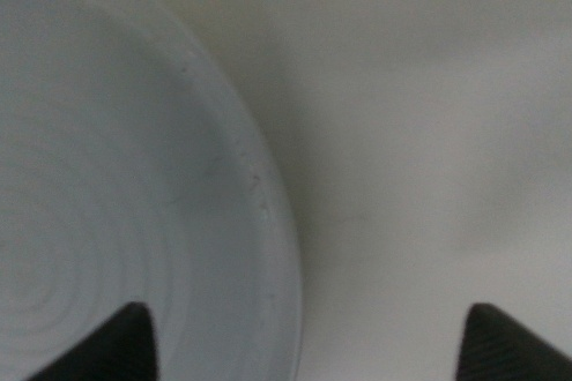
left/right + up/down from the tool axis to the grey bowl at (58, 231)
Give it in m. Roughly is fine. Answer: Along its own axes, the gripper should go toward the grey bowl at (58, 231) by 0.07 meters left and 0.01 meters up.
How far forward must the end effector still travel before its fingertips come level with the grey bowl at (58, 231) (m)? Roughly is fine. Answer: Only counting the approach direction, the grey bowl at (58, 231) is forward of the fingertip plane by 0.05 meters.
